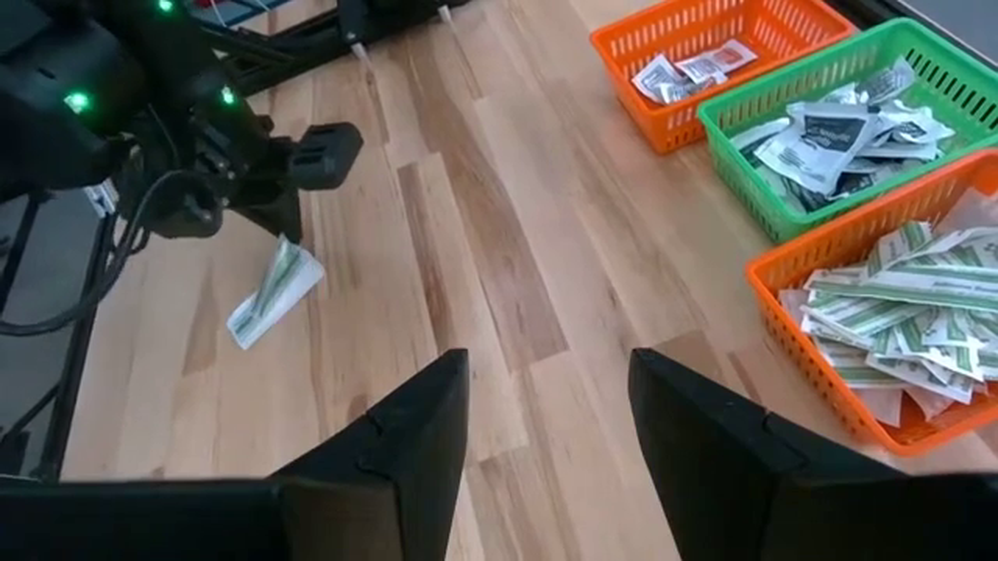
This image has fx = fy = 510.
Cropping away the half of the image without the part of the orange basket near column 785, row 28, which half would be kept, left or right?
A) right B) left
A

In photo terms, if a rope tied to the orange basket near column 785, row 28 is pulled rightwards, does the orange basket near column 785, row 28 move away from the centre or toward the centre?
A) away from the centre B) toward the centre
A

